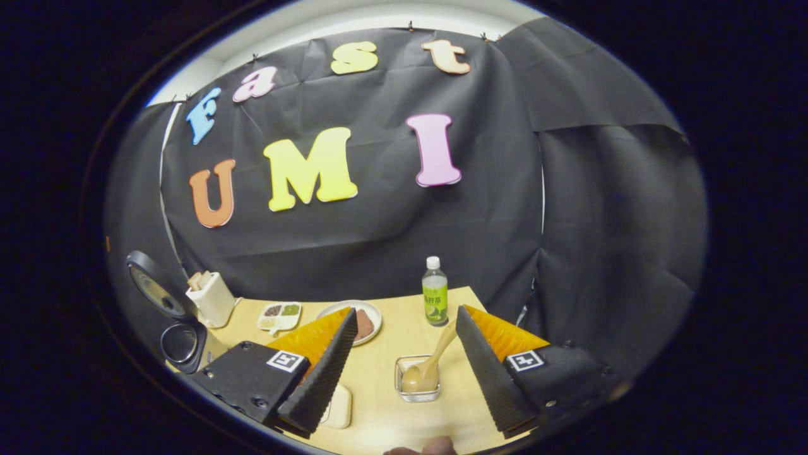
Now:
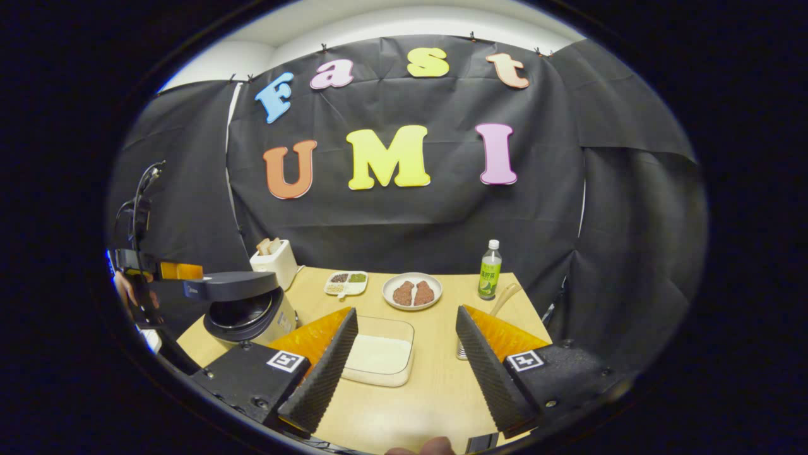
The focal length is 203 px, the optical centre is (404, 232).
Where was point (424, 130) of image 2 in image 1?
[347, 132]
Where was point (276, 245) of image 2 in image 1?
[206, 279]
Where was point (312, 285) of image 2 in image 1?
[246, 320]
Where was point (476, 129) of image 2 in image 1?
[407, 123]
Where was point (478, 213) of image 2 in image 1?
[418, 222]
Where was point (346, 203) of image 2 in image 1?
[271, 227]
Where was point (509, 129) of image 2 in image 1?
[446, 119]
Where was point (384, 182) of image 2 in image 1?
[305, 198]
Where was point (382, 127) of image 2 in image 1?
[300, 135]
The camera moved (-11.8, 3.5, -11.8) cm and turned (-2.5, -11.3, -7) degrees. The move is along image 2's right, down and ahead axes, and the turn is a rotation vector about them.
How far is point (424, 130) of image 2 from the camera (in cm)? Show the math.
In image 1: (347, 132)
Lens distortion: too large to triangulate
Depth by eye ≈ 78.2 cm
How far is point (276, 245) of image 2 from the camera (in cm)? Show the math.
In image 1: (206, 279)
Lens distortion: too large to triangulate
Depth by eye ≈ 69.9 cm
